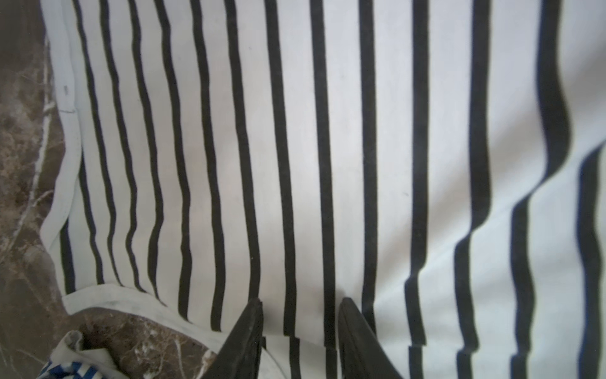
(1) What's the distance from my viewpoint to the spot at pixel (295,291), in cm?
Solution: Roughly 10.1 centimetres.
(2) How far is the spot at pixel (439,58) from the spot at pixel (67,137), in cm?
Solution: Roughly 19.5 centimetres.
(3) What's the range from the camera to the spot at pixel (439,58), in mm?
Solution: Roughly 74 millimetres.
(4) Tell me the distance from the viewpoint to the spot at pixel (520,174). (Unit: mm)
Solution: Roughly 72 millimetres.
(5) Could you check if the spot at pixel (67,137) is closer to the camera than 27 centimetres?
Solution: Yes.
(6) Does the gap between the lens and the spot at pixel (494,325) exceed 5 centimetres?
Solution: Yes.
